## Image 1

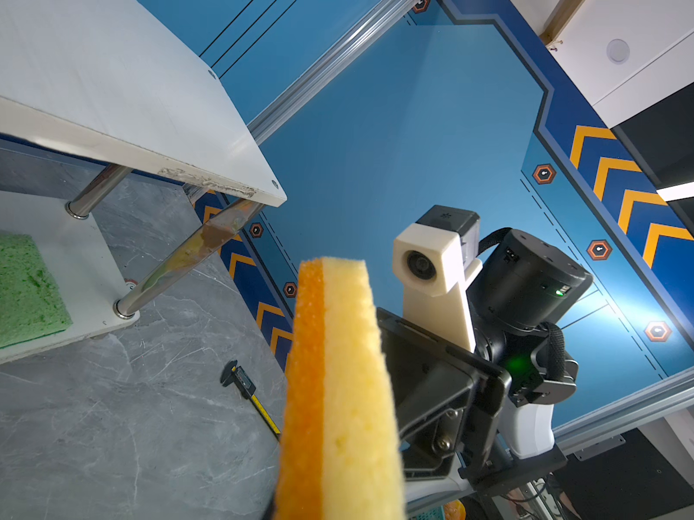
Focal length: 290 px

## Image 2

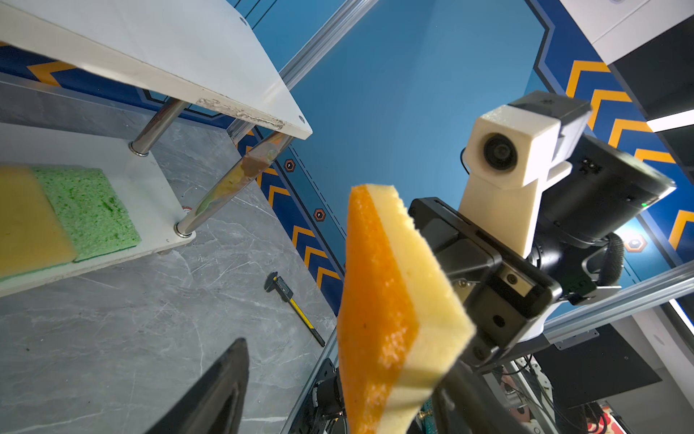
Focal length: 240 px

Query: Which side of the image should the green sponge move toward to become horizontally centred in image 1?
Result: right
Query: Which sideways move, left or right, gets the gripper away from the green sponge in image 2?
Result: right
